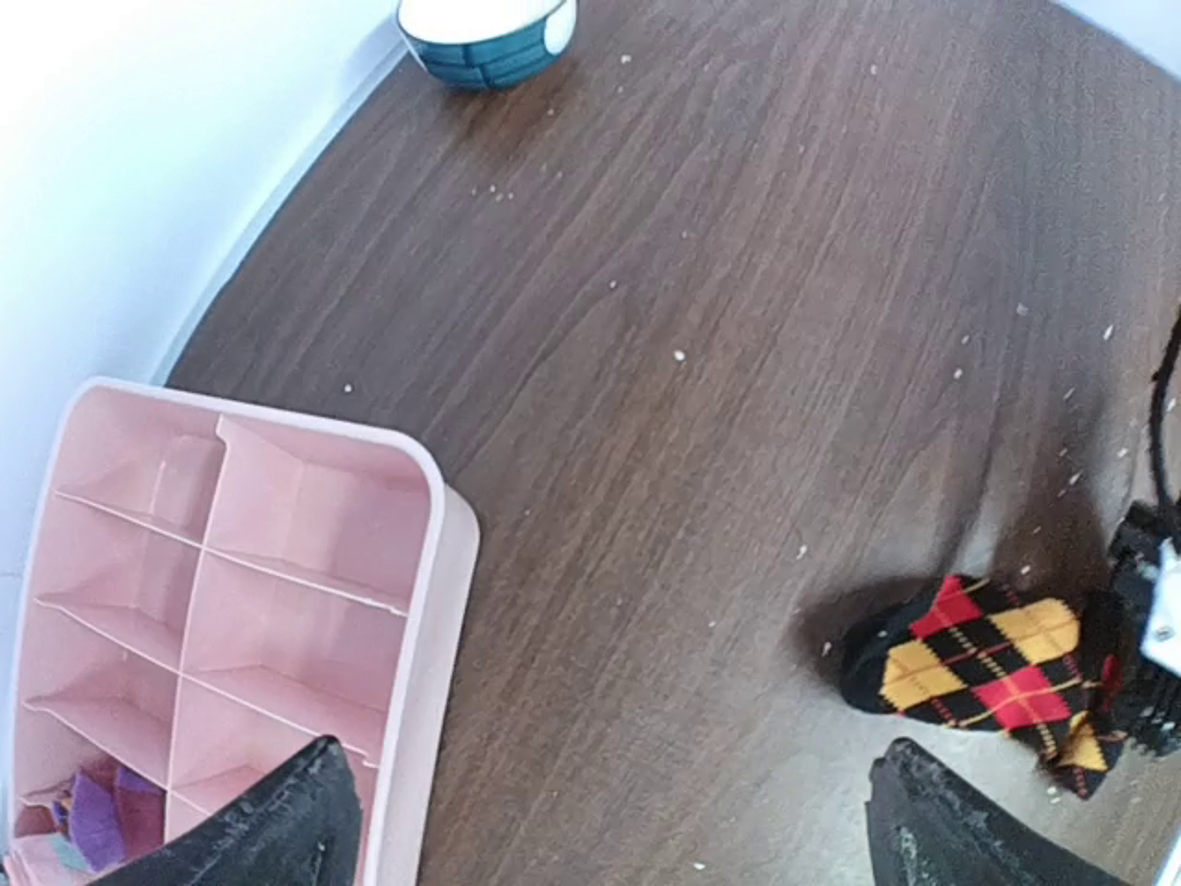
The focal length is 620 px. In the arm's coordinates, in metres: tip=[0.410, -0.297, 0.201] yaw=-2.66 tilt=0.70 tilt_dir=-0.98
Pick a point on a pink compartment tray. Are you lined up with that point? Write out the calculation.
Pink compartment tray: pixel (248, 549)
Spot straight below the gripper: (648, 685)
Offset right in the image ≈ -0.191 m
Offset up in the image ≈ 0.055 m
Image right, in the arm's axes = (cos(yaw), sin(yaw)) = (cos(-2.66), sin(-2.66)) = (-0.886, -0.463)
Image up, in the arm's axes = (-sin(yaw), cos(yaw)) = (0.463, -0.886)
Move = offset right × image right + offset up × image up = -0.191 × (-0.886, -0.463) + 0.055 × (0.463, -0.886) = (0.195, 0.040) m
Target = tip + move = (0.410, -0.297) + (0.195, 0.040) = (0.605, -0.257) m
Distance to move = √(0.195² + 0.040²) = 0.199 m
Lined up (within 0.02 m)? 0.199 ≥ 0.02, so no
